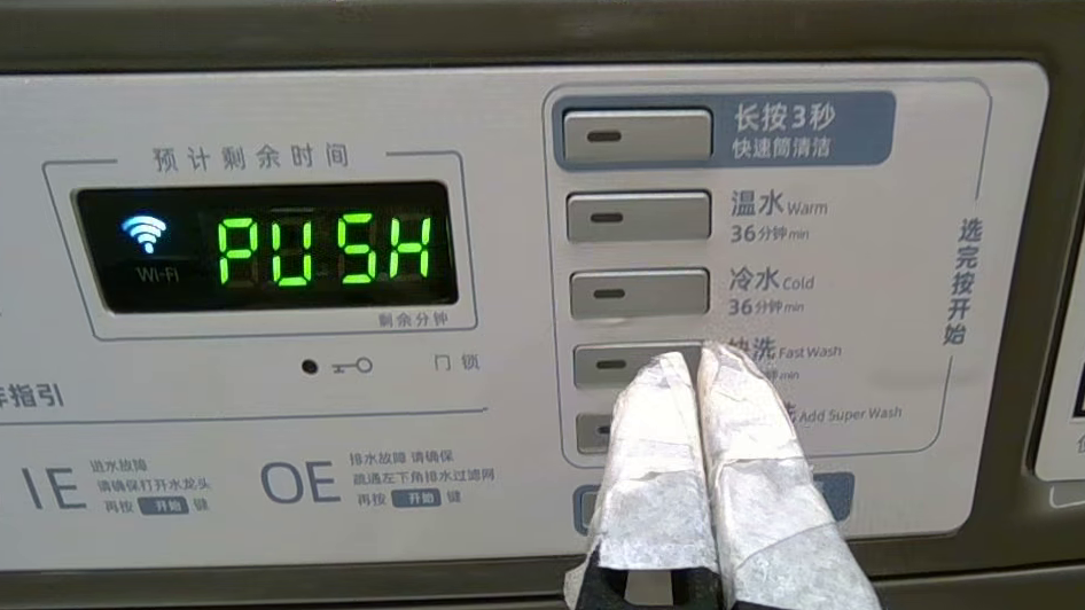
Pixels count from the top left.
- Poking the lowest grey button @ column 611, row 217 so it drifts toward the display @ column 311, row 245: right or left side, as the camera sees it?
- right
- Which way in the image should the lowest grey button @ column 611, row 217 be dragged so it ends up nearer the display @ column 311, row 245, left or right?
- left
